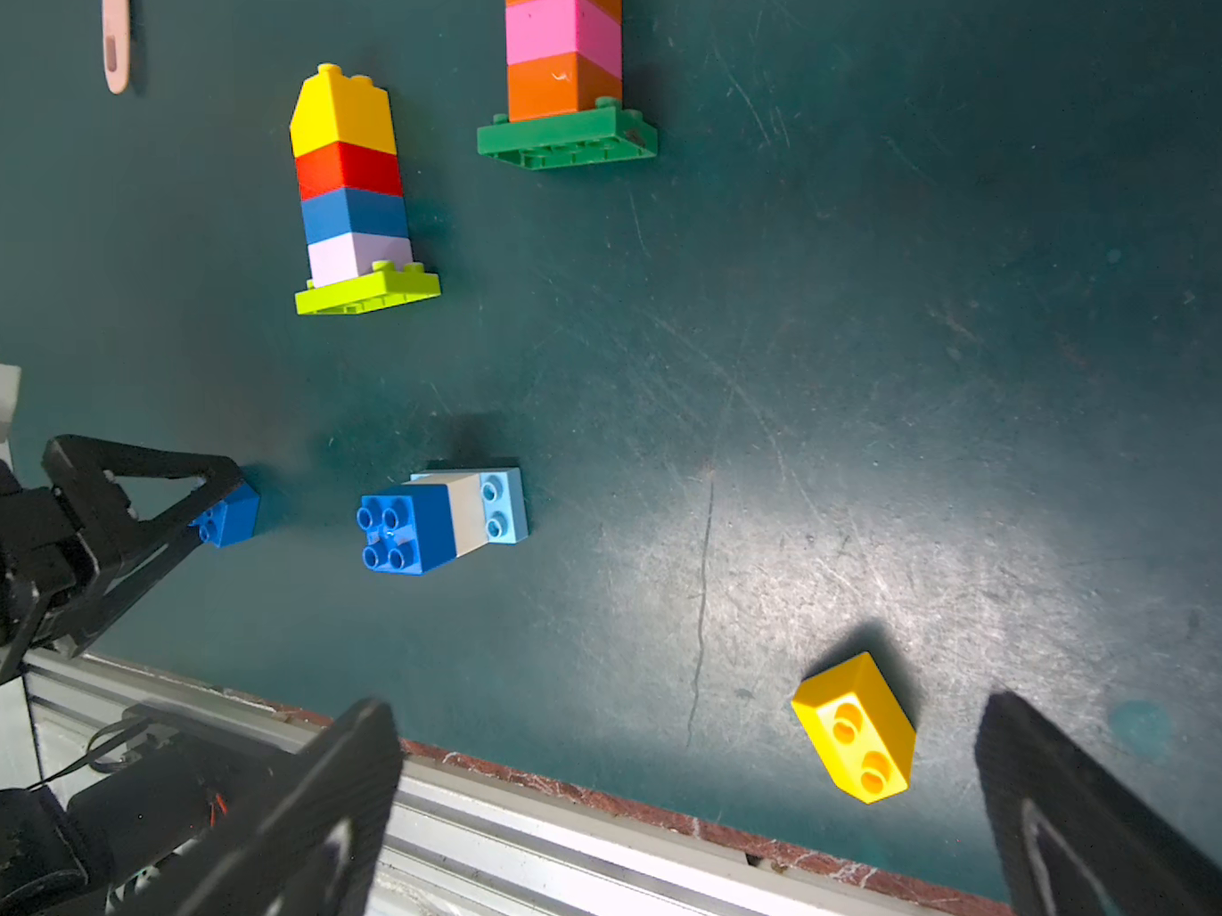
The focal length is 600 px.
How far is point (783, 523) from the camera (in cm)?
23.2
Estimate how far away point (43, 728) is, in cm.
56.7
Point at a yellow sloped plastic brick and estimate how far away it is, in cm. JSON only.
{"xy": [848, 711], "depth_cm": 19.9}
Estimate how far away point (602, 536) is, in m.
0.270
